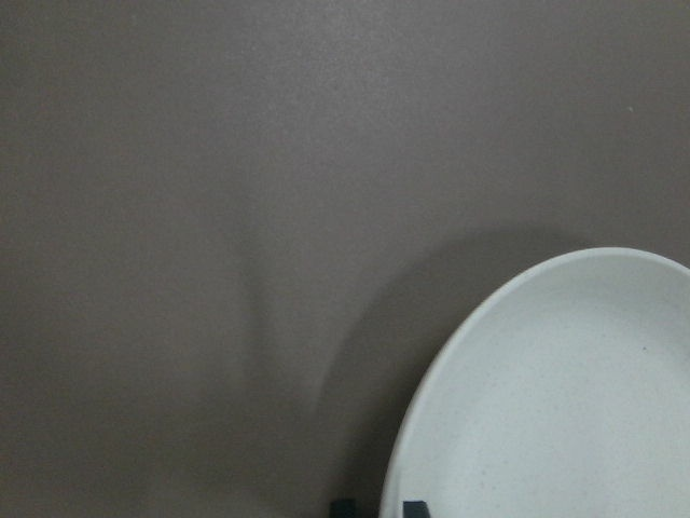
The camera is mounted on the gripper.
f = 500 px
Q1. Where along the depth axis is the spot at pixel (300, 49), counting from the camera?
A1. about 185 millimeters

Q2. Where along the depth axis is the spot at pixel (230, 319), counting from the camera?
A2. about 162 millimeters

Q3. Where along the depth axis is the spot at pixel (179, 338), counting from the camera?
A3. about 156 millimeters

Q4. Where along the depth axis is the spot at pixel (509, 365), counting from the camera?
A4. about 186 millimeters

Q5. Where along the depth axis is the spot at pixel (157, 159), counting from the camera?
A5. about 161 millimeters

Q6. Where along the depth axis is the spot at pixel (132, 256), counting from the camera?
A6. about 154 millimeters

